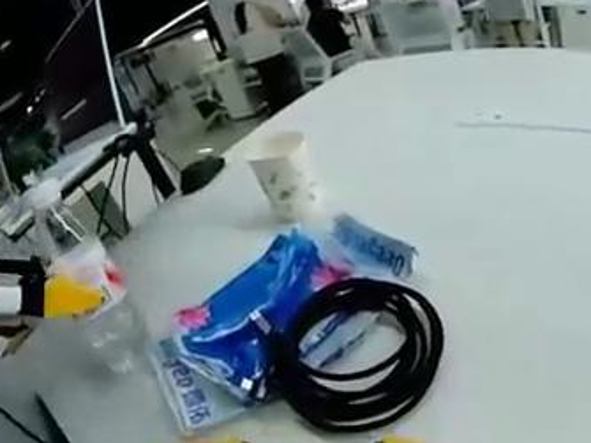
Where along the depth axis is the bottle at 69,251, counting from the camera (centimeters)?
24.4 centimeters from the camera.
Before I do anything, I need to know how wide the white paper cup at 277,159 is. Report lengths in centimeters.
About 5.2 centimeters, judging by the image.
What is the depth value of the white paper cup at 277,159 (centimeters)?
Approximately 35.2 centimeters.
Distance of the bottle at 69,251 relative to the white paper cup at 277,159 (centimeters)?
Straight line: 20.9 centimeters.
